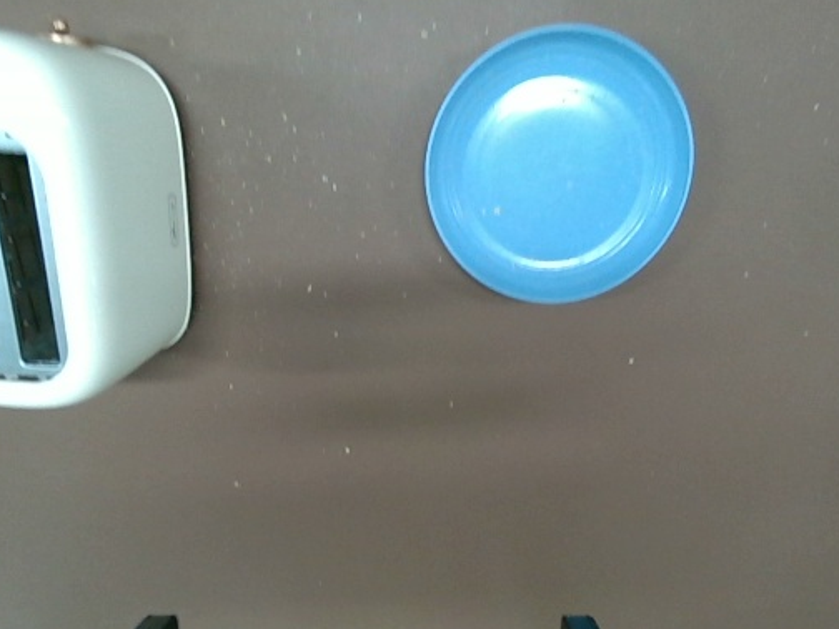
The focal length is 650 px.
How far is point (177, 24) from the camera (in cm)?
47.4
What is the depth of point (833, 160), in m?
0.494
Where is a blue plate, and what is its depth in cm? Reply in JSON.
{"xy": [561, 148], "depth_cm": 49.1}
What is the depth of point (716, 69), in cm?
47.4
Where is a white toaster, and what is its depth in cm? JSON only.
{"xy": [32, 218], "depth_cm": 38.8}
